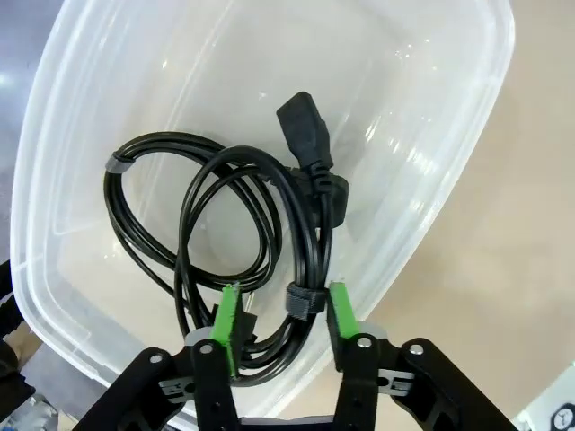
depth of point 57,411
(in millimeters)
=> 1942
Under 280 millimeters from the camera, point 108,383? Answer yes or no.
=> yes
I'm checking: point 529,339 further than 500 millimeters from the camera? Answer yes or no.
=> no
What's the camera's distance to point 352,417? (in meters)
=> 0.073
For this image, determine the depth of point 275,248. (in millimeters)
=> 241
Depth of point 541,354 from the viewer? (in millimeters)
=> 265
